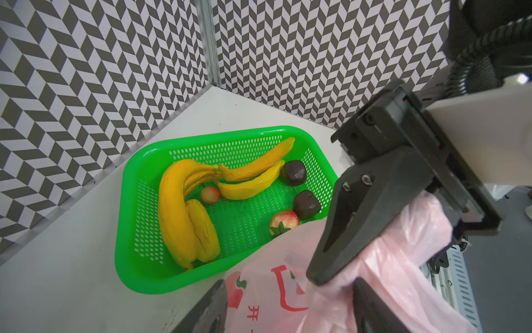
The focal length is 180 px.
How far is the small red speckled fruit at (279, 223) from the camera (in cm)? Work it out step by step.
Physical span ≈ 5.9 cm
Endpoints: (269, 228), (297, 215)
Span in pixels = √((297 − 269)² + (228 − 215)²) = 31 px
Depth = focal length × physical span ÷ span in pixels = 180 × 5.9 ÷ 31 = 34.3 cm
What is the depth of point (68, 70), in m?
0.327
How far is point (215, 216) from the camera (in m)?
0.392
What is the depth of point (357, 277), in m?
0.088
